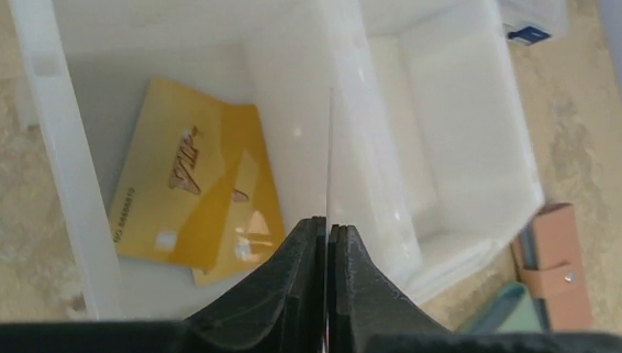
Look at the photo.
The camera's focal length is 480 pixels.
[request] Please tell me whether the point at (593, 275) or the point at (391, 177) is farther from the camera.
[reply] point at (593, 275)
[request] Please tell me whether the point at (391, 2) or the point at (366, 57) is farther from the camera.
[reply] point at (391, 2)
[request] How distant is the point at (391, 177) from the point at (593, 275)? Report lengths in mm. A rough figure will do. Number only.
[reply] 350
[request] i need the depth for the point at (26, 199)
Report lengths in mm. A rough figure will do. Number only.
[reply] 208
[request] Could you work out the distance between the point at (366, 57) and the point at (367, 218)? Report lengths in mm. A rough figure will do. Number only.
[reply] 72
